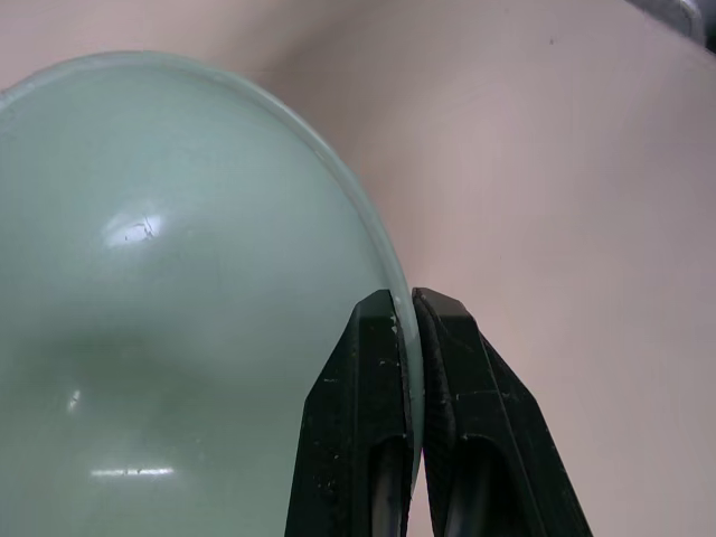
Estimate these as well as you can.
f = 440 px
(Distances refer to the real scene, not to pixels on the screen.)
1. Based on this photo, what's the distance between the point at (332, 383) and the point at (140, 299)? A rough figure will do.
approx. 8 centimeters
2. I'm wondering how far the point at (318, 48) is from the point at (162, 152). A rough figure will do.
approx. 12 centimeters
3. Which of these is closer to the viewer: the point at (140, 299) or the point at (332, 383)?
the point at (332, 383)
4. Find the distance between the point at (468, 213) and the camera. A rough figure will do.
approx. 17 centimeters
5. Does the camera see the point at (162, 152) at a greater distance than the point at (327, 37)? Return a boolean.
false
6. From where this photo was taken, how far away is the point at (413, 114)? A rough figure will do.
approx. 18 centimeters
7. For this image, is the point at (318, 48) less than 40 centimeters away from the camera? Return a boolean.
true
